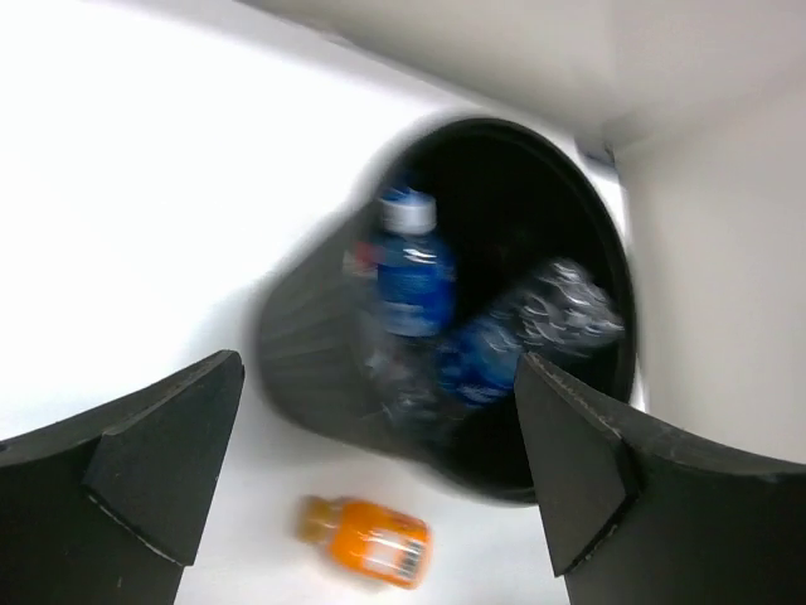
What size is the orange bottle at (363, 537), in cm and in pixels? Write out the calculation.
True span ≈ 12.5 cm
Edge pixels: (300, 516), (428, 559)
Span in the image = √((428 - 300)² + (559 - 516)²) = 135 px
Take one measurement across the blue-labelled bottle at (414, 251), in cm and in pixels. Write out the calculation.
True span ≈ 11.4 cm
Edge pixels: (414, 190), (414, 337)
Span in the image = 337 - 190 = 147 px
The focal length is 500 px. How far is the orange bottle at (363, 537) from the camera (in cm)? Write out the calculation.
Depth = focal length · true span / span in the image = 500 · 12.5 / 135 = 46.3 cm
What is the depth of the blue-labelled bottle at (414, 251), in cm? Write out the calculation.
Depth = focal length · true span / span in the image = 500 · 11.4 / 147 = 38.8 cm
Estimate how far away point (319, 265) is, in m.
0.28
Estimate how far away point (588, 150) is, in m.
0.86
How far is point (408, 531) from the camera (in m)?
0.46
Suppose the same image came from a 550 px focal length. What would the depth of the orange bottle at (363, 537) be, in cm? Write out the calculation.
Depth = focal length · true span / span in the image = 550 · 12.5 / 135 = 50.9 cm
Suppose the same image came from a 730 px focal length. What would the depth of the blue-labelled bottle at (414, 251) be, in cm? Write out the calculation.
Depth = focal length · true span / span in the image = 730 · 11.4 / 147 = 56.6 cm
